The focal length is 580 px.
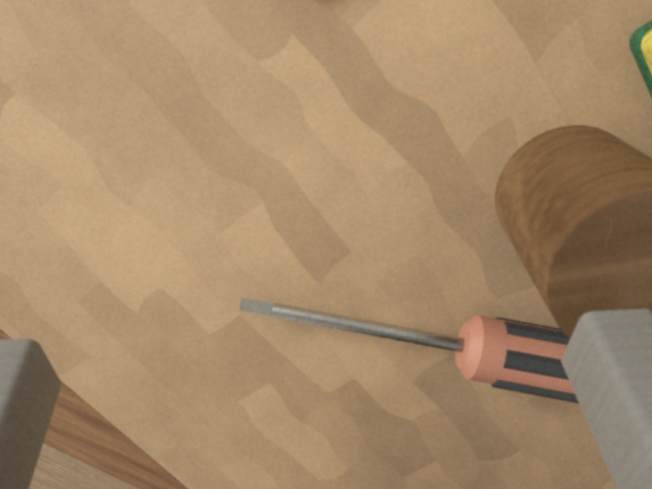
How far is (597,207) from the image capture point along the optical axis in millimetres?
115

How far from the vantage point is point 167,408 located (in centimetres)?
20.9

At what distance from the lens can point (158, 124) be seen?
166 mm

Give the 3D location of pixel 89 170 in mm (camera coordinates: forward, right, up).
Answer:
(173, -72, 23)

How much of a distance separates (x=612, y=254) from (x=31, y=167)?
0.16 meters

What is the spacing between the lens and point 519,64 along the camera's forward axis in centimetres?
15.5

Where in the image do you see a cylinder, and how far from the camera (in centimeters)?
(608,230), 11.6 centimeters

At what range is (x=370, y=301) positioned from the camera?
186mm

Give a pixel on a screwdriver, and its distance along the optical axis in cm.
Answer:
[476,347], 17.0 cm

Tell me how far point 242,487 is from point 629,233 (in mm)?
172

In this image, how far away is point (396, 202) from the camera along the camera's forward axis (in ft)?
0.56

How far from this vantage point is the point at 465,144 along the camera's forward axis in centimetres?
16.4

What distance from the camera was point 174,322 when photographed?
0.19 metres

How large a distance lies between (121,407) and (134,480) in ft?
0.12

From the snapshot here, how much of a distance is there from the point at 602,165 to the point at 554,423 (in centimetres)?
10.9

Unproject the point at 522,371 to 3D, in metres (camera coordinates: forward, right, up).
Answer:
(0.169, 0.057, -0.037)
